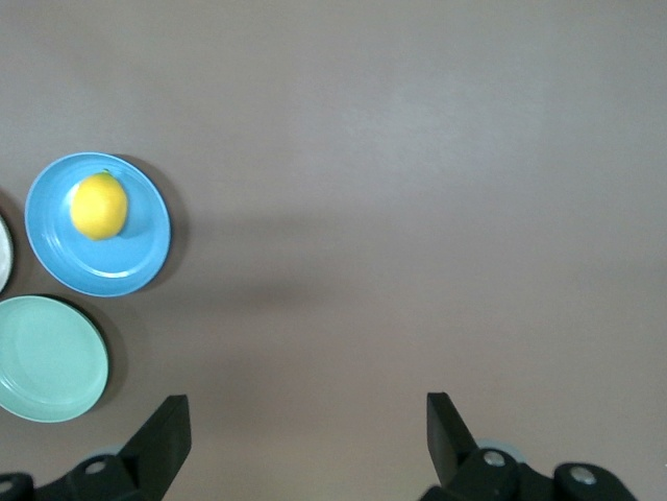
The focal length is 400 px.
Checking: how far is the surface at (454,273) from my camera right now? Answer: 56.0 cm
In this picture, how far from the camera is the surface at (137,92)? Answer: 52.8 cm
Depth reading at the surface at (380,275)? Answer: 56.3 cm
